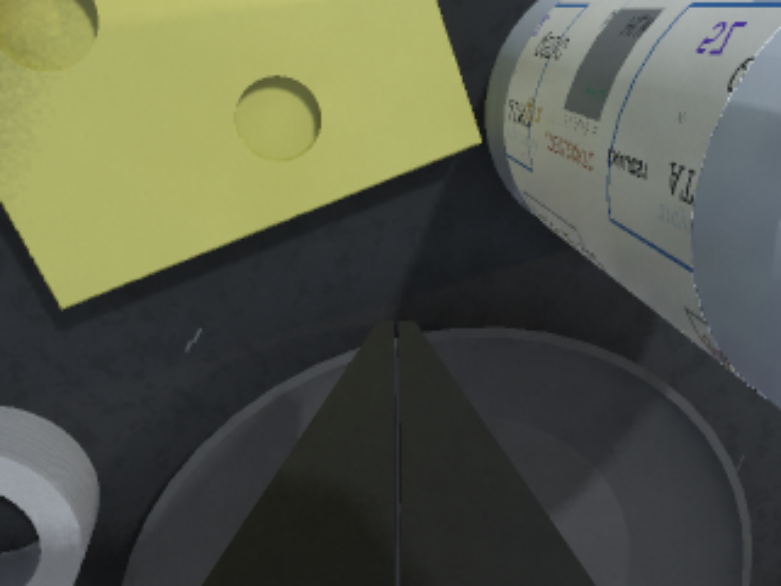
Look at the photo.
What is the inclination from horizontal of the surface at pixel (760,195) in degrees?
90
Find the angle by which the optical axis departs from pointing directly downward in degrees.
22
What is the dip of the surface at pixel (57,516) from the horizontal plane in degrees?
1
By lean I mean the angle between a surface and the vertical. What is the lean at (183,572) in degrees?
68
